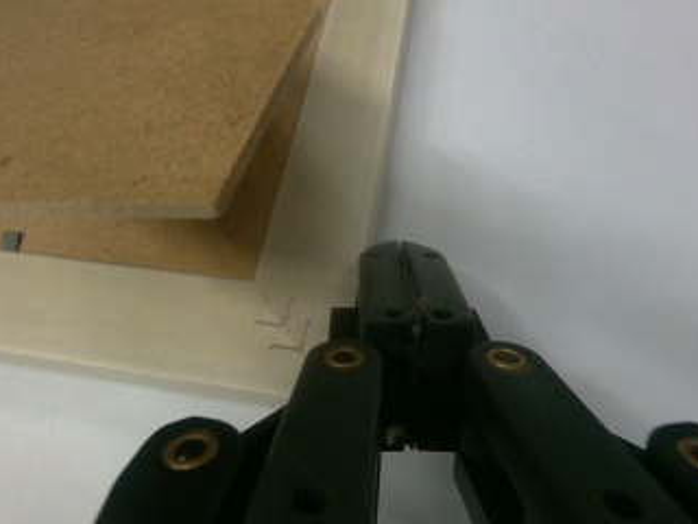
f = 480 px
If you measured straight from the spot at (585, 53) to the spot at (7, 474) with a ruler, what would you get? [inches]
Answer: About 9.2 inches.
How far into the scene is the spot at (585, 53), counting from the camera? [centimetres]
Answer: About 16.8 centimetres.
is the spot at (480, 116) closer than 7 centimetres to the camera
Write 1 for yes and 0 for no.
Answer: 0
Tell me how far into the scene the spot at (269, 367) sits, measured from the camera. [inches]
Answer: About 4.8 inches.
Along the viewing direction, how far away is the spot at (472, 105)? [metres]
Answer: About 0.167 metres.
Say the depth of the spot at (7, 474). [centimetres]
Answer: About 14.1 centimetres.
